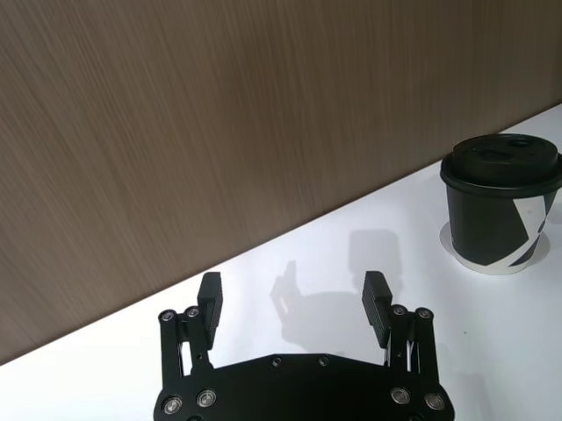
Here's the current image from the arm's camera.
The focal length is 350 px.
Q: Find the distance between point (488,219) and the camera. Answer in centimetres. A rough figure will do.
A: The camera is 27 cm from point (488,219).
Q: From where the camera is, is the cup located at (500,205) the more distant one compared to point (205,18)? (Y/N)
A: N
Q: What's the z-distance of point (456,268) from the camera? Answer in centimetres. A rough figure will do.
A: Maybe 31 cm.
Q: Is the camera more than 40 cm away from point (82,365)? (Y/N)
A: N
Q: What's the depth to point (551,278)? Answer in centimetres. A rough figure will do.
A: Estimated at 28 cm.
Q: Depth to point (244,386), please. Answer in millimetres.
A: Point (244,386) sits about 114 mm away.
